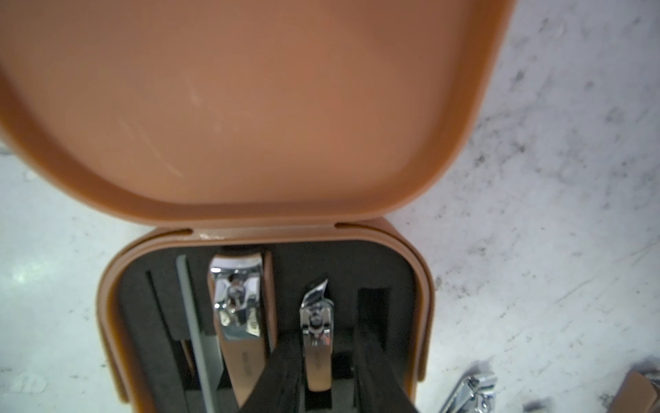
[request] If this photo is mirrored horizontally, which side of the small clipper at (316, 339) will the grey file at (193, 314) be on, left or right?
[reply] right
[request] If the gripper moved right, as seen from its wrist camera, would that carry it toward the grey file at (193, 314)?
[reply] no
